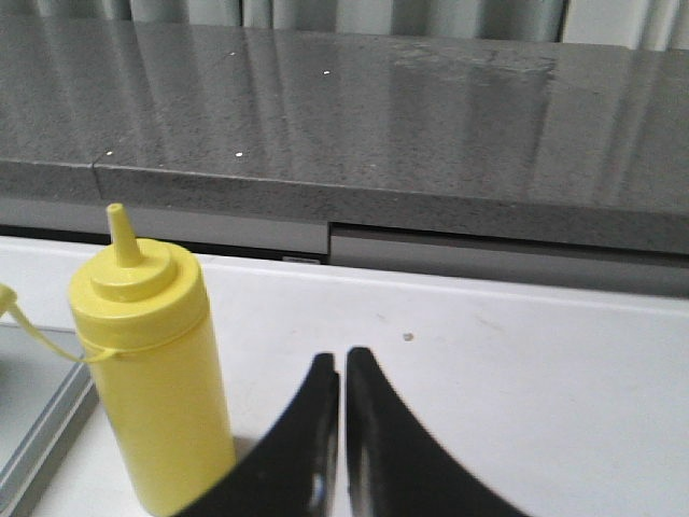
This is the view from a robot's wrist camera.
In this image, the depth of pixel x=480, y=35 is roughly 988 millimetres.
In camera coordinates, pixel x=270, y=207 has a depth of 503 millimetres.
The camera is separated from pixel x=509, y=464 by 355 millimetres.
